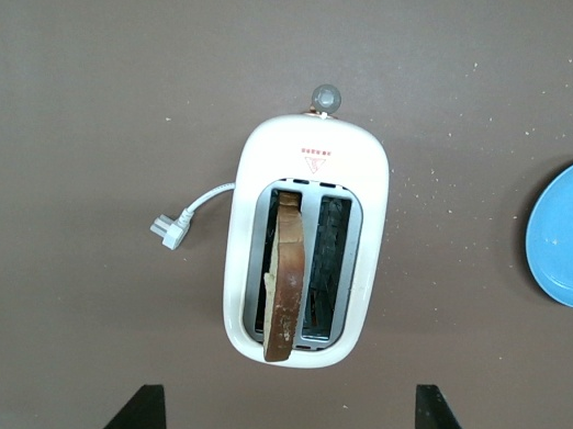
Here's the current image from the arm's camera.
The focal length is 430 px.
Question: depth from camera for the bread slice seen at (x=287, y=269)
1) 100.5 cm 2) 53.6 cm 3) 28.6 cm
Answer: 3)

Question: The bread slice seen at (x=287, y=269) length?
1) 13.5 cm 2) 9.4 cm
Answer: 1)

